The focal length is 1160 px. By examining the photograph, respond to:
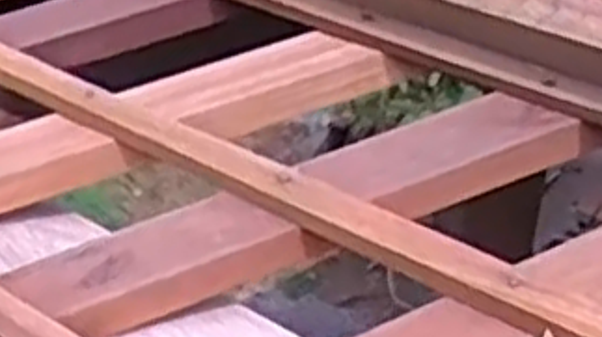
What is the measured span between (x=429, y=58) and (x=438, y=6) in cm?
5.7

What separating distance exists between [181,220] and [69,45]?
48.3 cm

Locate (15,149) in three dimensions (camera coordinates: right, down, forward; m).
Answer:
(-0.264, -0.018, 1.104)

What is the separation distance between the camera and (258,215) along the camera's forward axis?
93.4cm

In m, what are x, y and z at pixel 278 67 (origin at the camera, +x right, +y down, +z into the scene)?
(-0.020, -0.090, 1.038)

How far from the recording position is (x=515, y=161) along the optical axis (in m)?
0.94

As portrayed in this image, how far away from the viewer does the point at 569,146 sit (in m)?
0.95

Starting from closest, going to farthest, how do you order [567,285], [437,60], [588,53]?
[567,285] < [588,53] < [437,60]

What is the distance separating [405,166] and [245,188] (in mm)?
141

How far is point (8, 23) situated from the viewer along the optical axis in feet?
4.59

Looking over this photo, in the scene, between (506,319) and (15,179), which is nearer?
(506,319)

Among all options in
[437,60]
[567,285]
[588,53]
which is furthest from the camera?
[437,60]

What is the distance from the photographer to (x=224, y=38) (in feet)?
3.99

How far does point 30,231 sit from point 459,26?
0.44 metres

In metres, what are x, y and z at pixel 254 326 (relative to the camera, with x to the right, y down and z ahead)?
(-0.038, 0.130, 0.971)

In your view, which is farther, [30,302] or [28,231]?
[28,231]

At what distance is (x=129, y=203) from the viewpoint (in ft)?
4.25

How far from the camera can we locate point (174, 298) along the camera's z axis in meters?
0.95

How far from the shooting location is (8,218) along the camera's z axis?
112.1cm

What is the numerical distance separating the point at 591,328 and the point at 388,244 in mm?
167

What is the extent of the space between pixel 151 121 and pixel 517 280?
368mm

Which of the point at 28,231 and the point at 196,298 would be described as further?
the point at 28,231

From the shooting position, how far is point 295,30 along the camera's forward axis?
1.14 metres
